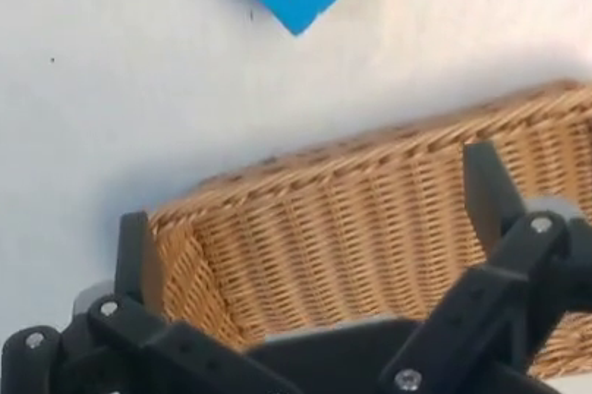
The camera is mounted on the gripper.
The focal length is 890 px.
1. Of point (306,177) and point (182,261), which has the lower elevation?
point (182,261)
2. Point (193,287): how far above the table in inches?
~1.4 inches
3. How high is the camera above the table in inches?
~19.2 inches
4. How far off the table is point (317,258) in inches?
~0.6 inches
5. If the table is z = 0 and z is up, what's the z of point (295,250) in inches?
~0.6 inches
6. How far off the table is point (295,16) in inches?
~2.1 inches
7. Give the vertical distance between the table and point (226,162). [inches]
~0.0 inches
